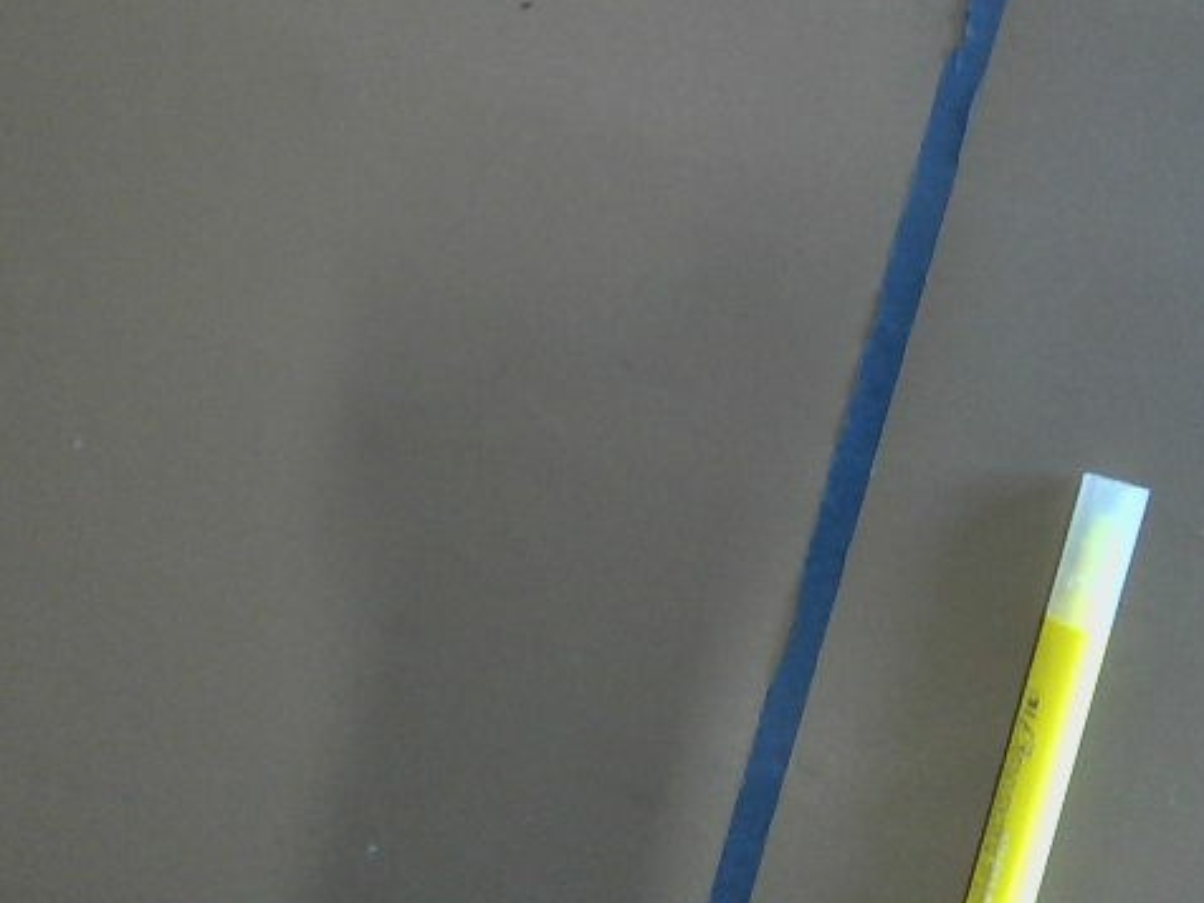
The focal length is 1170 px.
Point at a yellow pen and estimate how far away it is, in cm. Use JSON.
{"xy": [1111, 507], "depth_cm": 27.6}
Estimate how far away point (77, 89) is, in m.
0.302
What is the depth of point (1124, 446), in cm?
28.4
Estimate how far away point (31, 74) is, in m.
0.303
